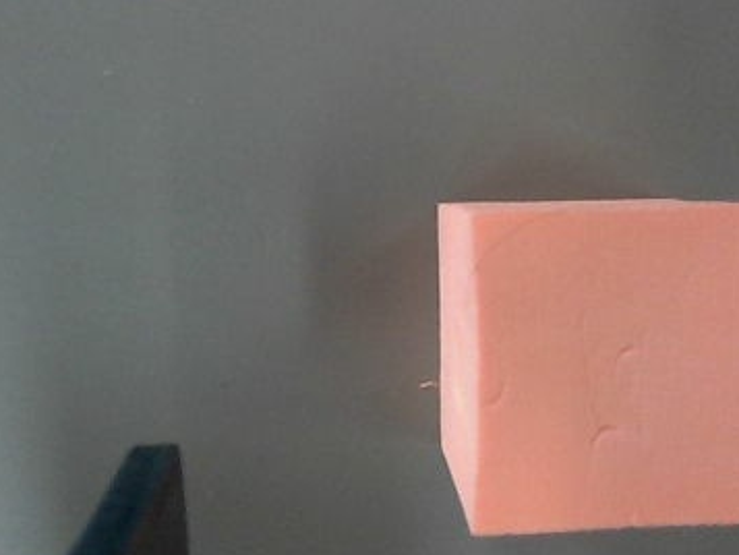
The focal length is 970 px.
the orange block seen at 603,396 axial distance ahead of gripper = 27 mm
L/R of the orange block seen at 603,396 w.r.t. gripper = Right
